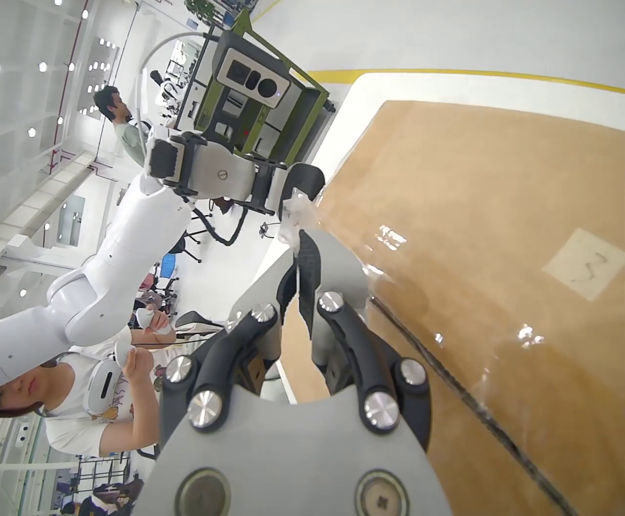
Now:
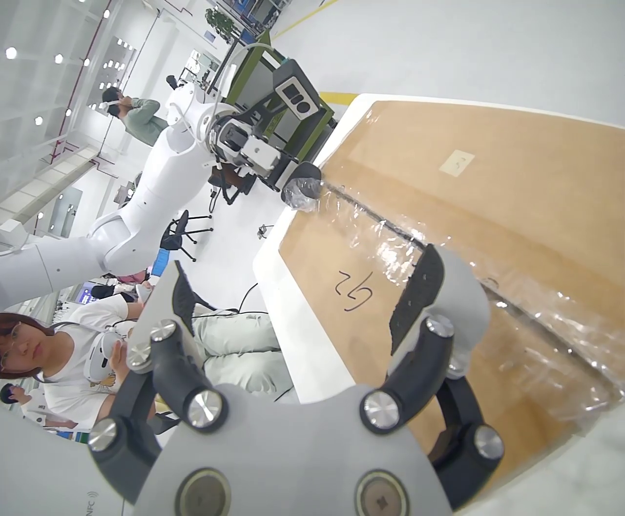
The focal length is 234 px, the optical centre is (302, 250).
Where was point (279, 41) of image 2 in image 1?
[263, 21]
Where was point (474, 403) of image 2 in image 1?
on the gripper
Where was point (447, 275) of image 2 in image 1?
moved
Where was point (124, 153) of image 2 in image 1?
[120, 155]
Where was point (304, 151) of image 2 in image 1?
[298, 143]
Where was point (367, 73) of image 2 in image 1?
[364, 45]
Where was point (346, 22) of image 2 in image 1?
out of view
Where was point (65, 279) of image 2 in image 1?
[16, 355]
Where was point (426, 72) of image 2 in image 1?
[432, 38]
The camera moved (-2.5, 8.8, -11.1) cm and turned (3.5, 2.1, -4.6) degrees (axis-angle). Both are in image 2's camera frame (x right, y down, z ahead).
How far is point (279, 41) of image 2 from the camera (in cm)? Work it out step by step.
In image 1: (263, 21)
Lens distortion: too large to triangulate
Depth by eye ≈ 427.7 cm
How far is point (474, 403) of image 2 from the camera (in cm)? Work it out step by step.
In image 1: it moves with the camera, so can't triangulate
Depth by eye ≈ 6.7 cm
